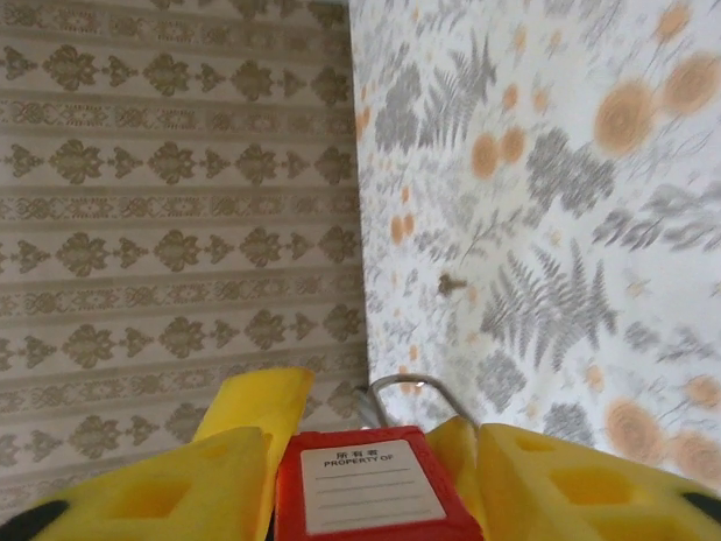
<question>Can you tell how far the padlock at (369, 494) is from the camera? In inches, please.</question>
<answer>It's roughly 3.5 inches from the lens.</answer>
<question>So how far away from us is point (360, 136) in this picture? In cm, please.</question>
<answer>Estimated at 72.7 centimeters.</answer>
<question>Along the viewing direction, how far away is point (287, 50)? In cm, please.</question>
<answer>That's 79.2 centimeters.</answer>
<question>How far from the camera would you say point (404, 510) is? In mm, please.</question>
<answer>85 millimeters from the camera.</answer>
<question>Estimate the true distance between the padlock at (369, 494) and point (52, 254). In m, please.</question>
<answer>Estimated: 0.758 meters.</answer>
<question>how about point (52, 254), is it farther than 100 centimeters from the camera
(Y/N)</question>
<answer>N</answer>
